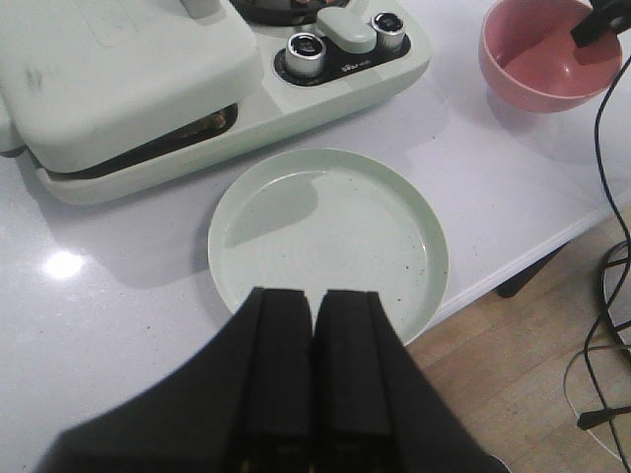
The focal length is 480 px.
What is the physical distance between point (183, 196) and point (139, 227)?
43mm

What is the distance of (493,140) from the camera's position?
18.94 inches

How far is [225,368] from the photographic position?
0.259ft

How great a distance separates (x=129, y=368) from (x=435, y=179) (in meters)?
0.295

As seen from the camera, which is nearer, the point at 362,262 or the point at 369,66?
the point at 362,262

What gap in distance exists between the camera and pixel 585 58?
1.650 feet

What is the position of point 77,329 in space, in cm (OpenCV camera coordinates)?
(-16.3, 7.8, 33.2)

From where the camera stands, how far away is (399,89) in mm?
447

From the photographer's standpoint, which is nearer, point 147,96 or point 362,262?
point 147,96

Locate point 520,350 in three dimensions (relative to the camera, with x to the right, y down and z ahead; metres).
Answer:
(0.509, 0.339, 1.216)

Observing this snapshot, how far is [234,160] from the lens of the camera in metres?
0.423

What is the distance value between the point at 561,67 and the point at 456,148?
166 mm

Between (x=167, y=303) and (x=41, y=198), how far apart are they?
5.30 inches

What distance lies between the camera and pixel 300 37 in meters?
0.401

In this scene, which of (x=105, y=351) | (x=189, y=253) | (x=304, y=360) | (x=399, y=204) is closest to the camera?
(x=304, y=360)

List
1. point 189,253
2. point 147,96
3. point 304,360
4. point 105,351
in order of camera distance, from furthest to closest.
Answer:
point 189,253, point 105,351, point 147,96, point 304,360

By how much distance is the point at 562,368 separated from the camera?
47.54 inches

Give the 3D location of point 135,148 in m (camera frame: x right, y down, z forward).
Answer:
(-0.127, -0.047, 0.341)

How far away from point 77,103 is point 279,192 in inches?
6.49

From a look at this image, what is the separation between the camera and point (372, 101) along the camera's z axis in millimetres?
436

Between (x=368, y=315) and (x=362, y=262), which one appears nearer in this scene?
(x=368, y=315)

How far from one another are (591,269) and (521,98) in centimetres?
111.1

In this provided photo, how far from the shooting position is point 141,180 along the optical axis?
0.349 meters
